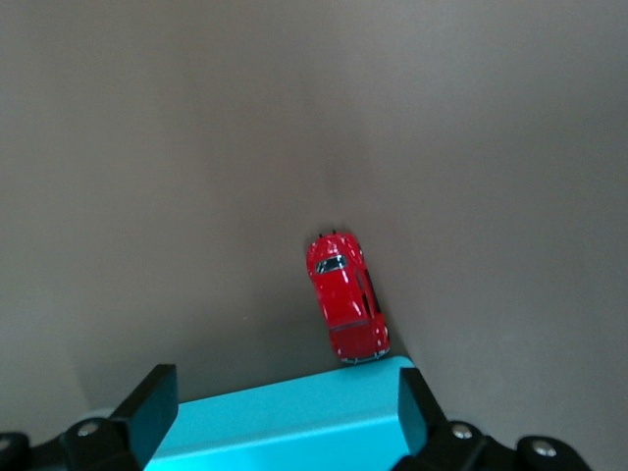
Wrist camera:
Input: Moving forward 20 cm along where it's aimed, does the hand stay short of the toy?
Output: No
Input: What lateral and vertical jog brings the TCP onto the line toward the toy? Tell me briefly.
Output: Shift it 3.2 cm right and 0.6 cm up.
